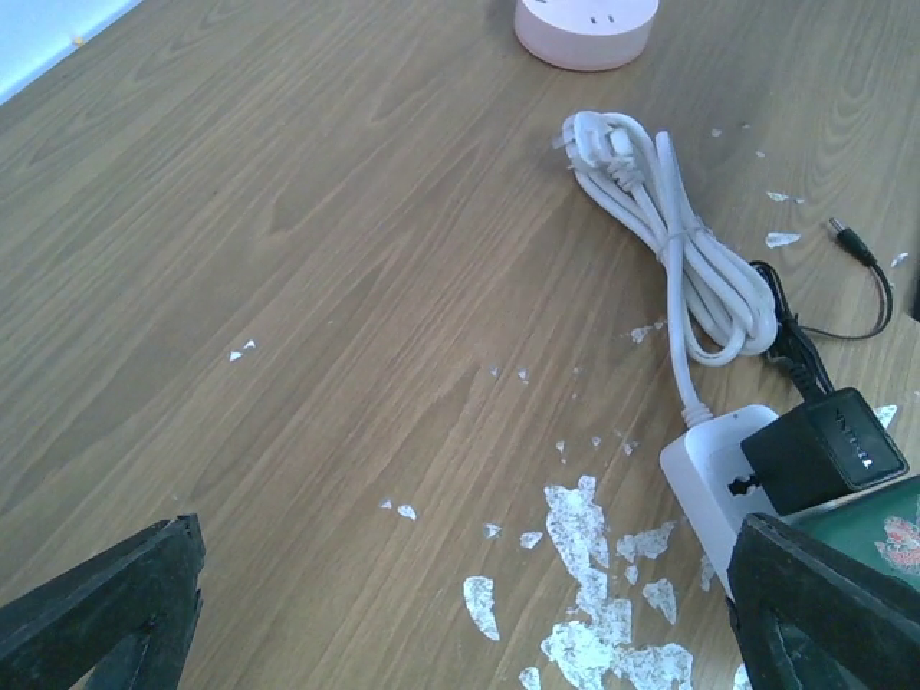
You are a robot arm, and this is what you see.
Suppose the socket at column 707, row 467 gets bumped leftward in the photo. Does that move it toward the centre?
yes
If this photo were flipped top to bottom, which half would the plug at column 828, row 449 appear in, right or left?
right
